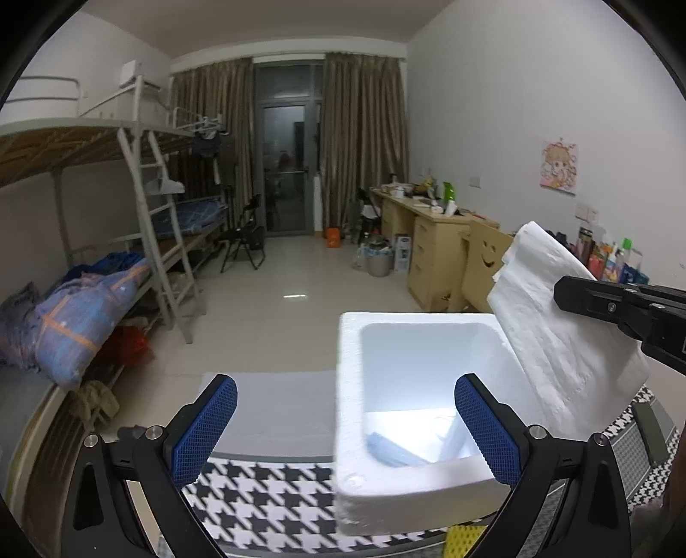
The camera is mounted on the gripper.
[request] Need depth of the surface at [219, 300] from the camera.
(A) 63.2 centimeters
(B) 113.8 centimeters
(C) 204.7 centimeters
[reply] C
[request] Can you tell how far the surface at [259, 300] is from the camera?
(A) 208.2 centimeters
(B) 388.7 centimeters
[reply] A
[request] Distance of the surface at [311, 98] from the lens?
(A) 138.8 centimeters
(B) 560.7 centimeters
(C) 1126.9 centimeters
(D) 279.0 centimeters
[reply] D
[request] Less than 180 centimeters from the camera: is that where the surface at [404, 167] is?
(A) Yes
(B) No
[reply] B
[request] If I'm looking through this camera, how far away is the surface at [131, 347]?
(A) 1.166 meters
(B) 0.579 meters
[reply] A
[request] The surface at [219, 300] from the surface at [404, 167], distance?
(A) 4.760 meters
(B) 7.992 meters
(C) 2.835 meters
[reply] C
